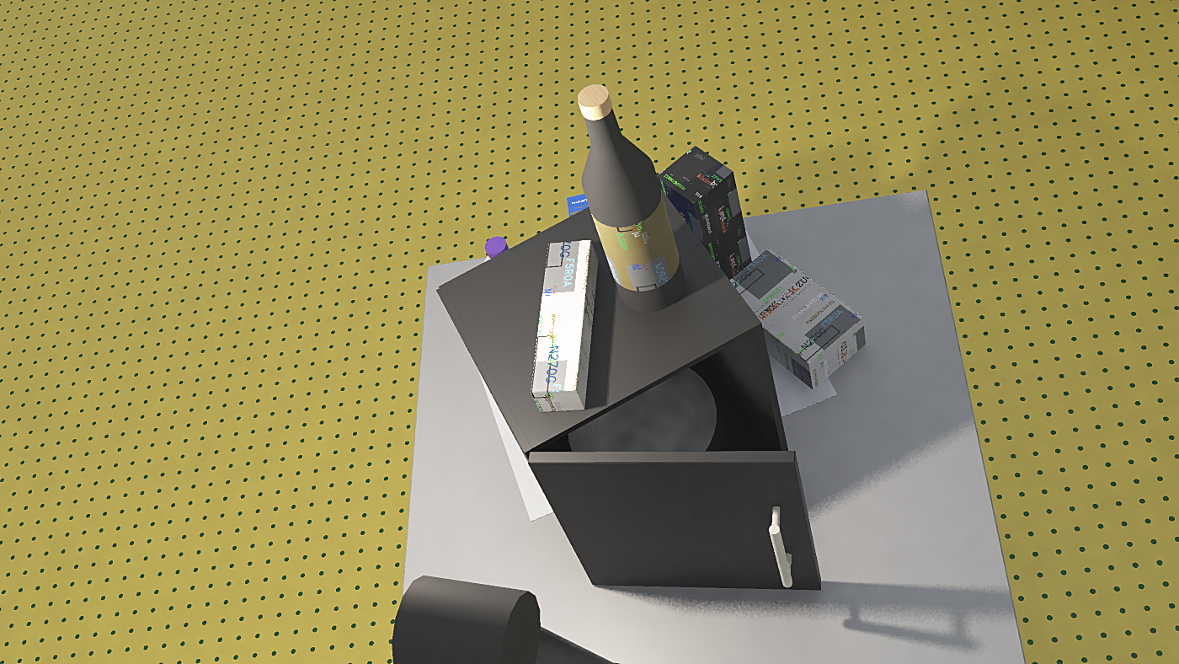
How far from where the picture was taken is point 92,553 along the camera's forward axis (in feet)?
8.665

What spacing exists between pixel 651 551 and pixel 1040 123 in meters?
1.602

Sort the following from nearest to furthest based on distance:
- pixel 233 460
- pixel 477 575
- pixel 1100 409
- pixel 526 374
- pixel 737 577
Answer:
pixel 526 374 → pixel 737 577 → pixel 477 575 → pixel 1100 409 → pixel 233 460

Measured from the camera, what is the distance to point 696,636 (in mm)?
1584

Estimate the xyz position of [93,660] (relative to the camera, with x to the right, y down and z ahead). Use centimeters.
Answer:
(-93.1, 61.5, 250.0)

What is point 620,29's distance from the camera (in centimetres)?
316.6

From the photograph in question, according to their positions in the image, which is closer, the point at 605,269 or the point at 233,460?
the point at 605,269

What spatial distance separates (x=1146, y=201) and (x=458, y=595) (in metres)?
2.011

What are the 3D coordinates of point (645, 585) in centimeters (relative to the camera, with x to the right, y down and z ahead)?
(6.8, 30.9, 162.8)

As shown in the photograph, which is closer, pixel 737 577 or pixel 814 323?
pixel 737 577

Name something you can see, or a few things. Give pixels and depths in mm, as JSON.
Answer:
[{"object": "bottle", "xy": [628, 210], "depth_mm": 1338}]

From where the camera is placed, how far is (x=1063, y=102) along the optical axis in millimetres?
2740

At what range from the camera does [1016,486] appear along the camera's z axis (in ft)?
7.493

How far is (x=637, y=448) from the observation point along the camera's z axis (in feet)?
5.687

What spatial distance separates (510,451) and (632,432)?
17.0 centimetres

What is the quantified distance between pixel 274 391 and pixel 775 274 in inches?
53.44

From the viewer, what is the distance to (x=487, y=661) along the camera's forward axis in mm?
946

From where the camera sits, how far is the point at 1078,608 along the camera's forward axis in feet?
7.024
